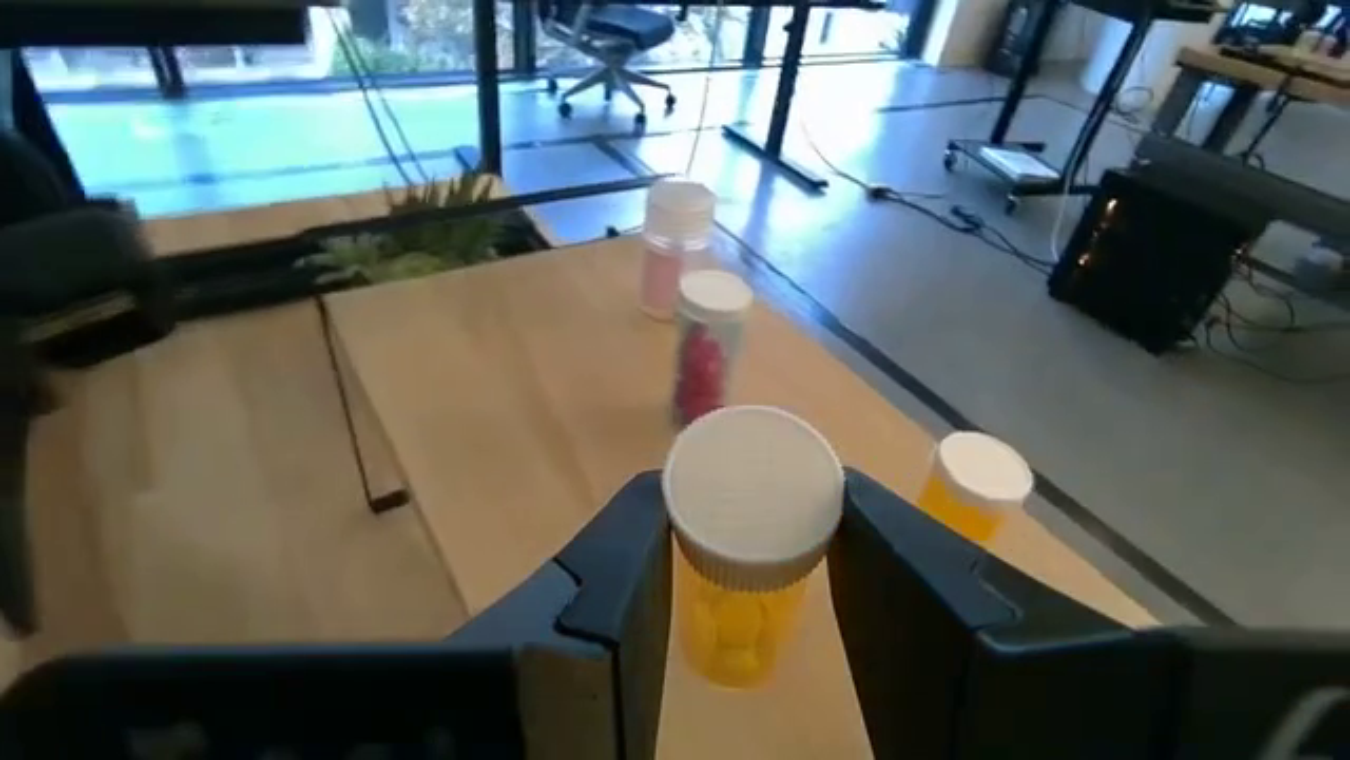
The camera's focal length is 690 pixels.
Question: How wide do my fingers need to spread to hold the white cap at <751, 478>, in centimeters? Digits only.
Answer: 2.5

